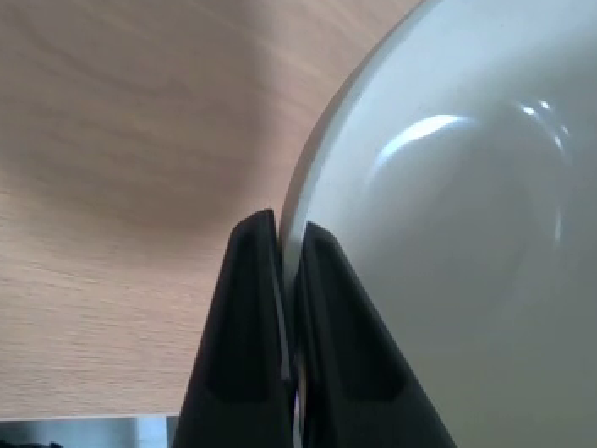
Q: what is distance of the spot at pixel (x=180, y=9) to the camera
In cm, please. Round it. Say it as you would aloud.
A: nineteen centimetres
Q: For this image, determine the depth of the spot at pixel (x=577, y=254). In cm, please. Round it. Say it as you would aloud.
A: sixteen centimetres
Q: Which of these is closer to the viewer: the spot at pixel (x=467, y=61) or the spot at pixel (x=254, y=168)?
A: the spot at pixel (x=467, y=61)
